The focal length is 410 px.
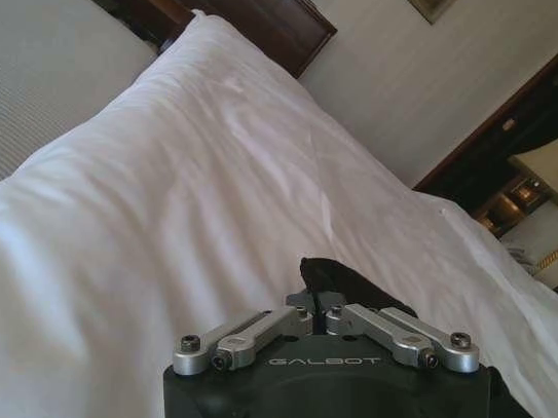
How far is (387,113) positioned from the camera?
3.42 meters

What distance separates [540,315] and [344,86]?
2.59m

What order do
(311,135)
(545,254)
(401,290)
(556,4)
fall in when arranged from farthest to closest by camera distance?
1. (556,4)
2. (545,254)
3. (311,135)
4. (401,290)

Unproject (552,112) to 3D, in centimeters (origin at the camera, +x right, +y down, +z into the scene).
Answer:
(222.3, -78.7, 320.1)

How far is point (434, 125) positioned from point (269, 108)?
9.960ft

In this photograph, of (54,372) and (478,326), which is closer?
(54,372)

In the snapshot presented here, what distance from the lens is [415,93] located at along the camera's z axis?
3.35 meters

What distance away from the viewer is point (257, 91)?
34.53 inches

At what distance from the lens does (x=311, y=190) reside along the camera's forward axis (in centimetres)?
61.6

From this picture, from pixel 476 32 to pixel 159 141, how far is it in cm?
345.3

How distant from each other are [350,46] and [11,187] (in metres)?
3.23

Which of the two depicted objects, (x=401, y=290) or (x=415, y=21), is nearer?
(x=401, y=290)

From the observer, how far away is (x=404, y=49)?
318.2cm

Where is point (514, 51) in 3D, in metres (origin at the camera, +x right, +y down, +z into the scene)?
(1.910, -1.278, 3.202)

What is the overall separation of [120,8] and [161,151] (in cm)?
263.4

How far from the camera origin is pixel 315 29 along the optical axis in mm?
2646

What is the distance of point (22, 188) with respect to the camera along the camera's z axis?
28.3 cm

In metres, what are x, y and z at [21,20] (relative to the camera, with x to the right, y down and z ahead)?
(-0.500, -0.367, 0.792)

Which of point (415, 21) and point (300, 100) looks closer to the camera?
point (300, 100)

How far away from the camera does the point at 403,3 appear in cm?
302.4

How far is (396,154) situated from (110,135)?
3.47 meters

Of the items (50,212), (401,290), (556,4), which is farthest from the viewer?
(556,4)

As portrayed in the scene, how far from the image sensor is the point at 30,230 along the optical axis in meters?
0.24
